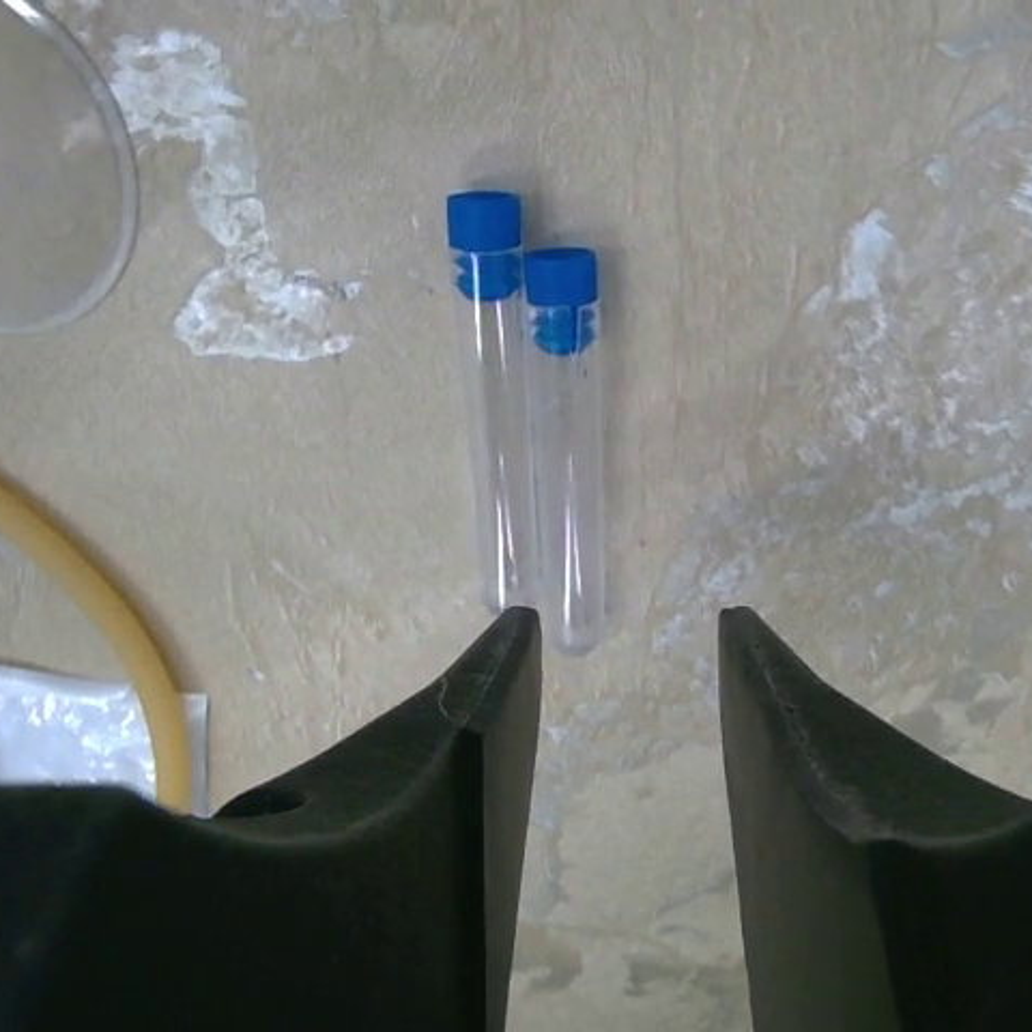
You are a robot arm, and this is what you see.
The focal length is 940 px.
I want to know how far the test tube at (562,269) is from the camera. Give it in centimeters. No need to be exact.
roughly 16 centimeters

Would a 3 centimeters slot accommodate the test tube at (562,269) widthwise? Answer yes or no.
yes

